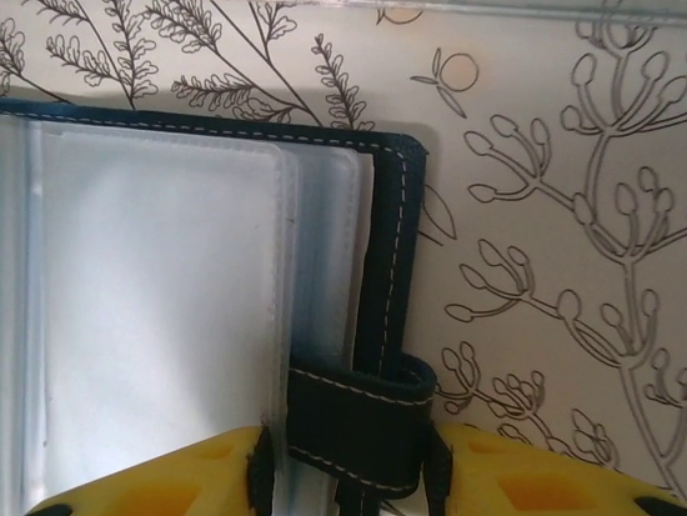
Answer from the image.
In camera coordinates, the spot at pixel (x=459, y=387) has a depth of 10 cm.
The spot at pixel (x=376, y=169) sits 9 cm from the camera.
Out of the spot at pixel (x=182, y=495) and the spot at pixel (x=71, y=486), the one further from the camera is the spot at pixel (x=71, y=486).
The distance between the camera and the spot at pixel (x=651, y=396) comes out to 9 cm.
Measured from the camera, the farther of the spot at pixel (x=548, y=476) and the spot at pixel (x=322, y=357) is the spot at pixel (x=322, y=357).
